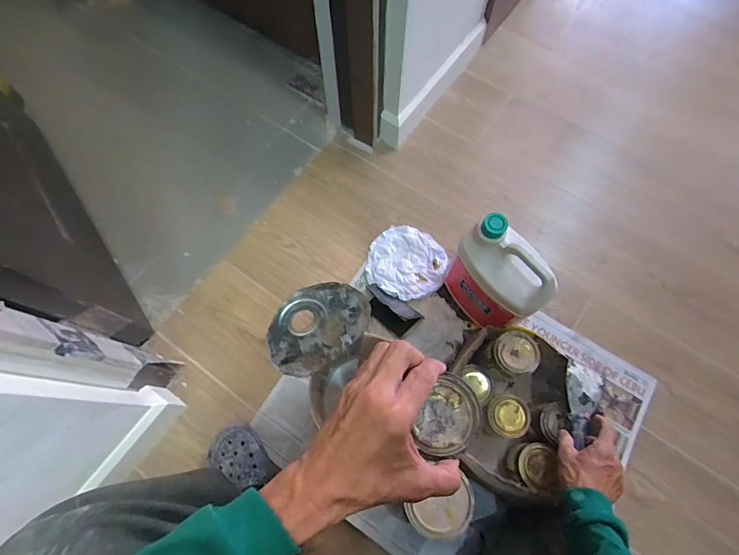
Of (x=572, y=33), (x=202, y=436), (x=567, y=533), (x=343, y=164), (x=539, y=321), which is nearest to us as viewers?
(x=567, y=533)

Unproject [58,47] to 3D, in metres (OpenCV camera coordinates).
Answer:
(-0.930, -0.687, 1.147)

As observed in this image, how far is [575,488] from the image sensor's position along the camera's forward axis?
0.538m

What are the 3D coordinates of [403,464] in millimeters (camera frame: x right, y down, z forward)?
(24, 136, 279)

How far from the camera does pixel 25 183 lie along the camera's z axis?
703 millimetres

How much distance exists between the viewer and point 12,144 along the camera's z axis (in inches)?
29.70

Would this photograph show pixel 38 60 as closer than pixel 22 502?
No

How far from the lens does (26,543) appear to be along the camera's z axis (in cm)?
27.8

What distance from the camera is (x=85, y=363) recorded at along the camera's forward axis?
1.733 ft

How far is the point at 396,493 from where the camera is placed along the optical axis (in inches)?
10.95

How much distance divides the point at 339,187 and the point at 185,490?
0.682 meters

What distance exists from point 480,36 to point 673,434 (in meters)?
1.032

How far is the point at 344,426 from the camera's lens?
0.284m

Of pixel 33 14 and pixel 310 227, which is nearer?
pixel 310 227

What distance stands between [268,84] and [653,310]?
3.671ft

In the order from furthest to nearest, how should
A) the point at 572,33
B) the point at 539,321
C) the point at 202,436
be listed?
the point at 572,33
the point at 539,321
the point at 202,436

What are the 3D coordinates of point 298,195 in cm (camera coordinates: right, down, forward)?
(-17.1, -20.0, 93.4)

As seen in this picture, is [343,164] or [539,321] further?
[343,164]

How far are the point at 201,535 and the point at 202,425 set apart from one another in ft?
1.774

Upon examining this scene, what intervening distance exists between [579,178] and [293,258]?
32.62 inches

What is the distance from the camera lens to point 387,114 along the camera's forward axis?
91.6 cm

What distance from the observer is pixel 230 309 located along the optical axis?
0.831 metres

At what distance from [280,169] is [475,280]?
0.573m
